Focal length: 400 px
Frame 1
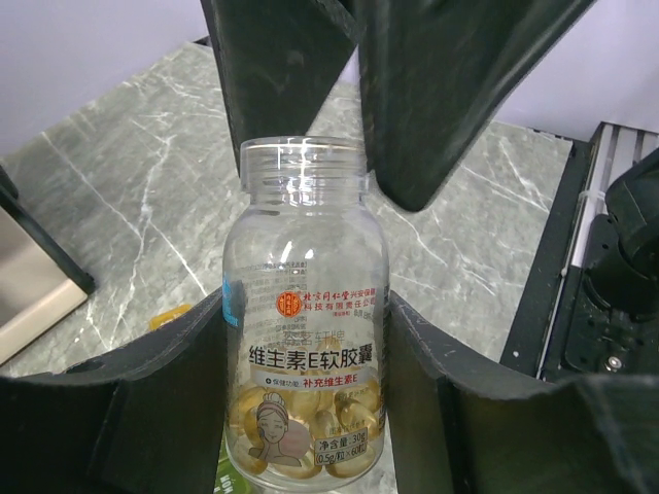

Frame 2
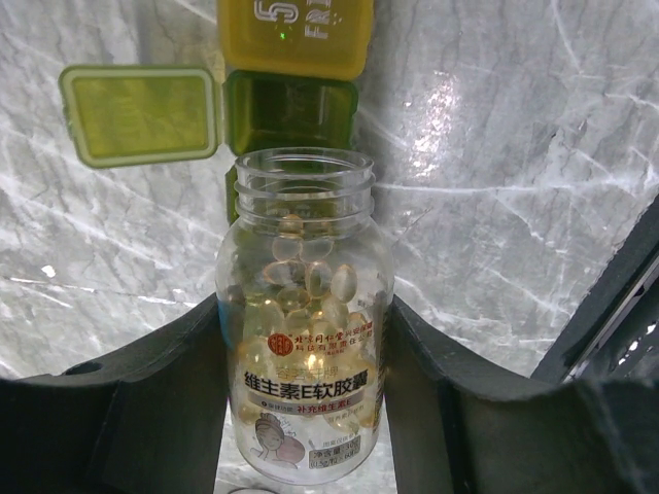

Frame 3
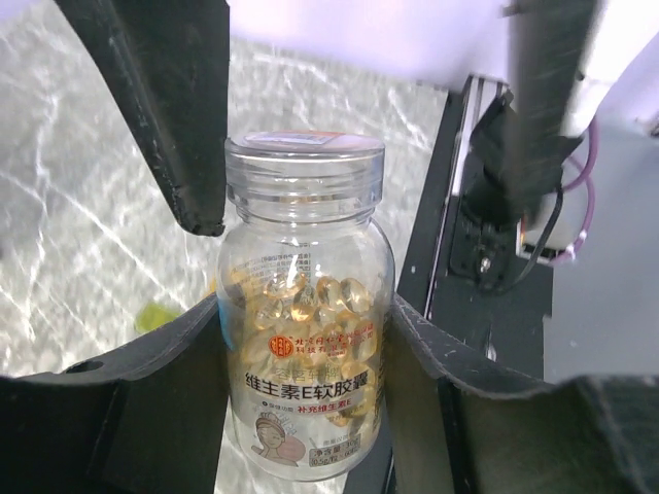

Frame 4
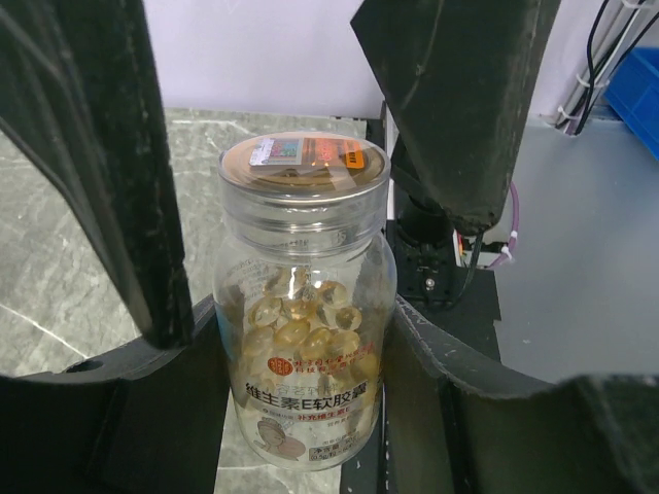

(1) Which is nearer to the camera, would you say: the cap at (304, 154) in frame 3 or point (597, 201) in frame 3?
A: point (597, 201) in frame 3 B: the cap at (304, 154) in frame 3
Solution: B
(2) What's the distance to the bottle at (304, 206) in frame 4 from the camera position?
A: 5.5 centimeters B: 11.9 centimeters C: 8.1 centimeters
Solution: C
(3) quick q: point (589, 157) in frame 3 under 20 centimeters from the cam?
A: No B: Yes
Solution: A
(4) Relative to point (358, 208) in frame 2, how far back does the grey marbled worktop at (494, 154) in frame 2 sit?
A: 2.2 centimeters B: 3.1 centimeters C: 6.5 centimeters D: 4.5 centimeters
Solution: D
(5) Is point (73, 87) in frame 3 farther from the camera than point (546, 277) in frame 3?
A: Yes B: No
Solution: A
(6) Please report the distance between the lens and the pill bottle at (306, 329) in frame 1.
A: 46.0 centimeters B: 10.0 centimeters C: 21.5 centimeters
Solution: B
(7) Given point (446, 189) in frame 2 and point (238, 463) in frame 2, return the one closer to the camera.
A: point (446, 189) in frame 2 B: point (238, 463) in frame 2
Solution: A
